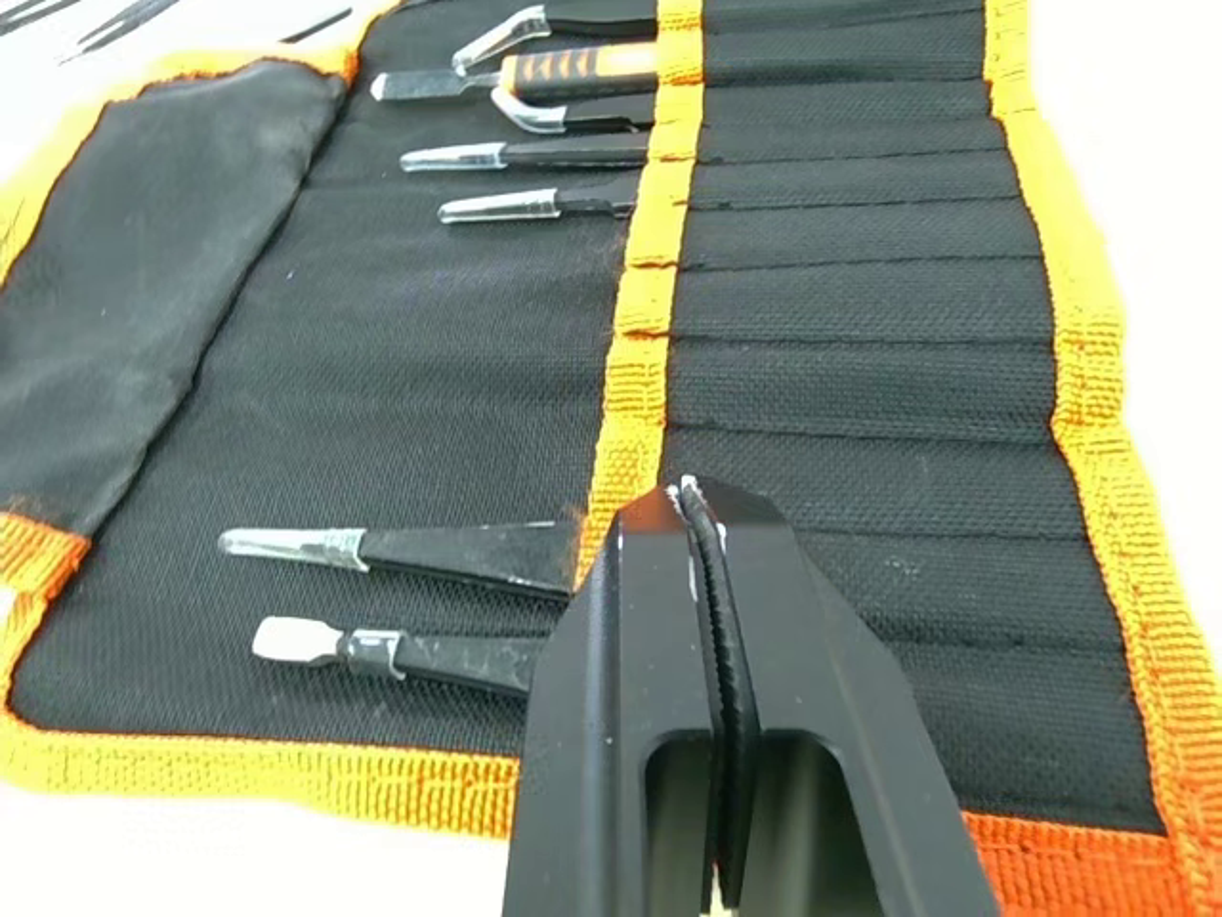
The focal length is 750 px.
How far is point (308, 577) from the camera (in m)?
0.119
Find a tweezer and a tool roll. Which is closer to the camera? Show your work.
Tweezer: pixel (613, 199), depth ≈ 15.5 cm
Tool roll: pixel (837, 306), depth ≈ 12.8 cm
Compare the depths: 12.8 < 15.5
Answer: tool roll
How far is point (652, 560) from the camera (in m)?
0.074
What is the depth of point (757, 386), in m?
0.123
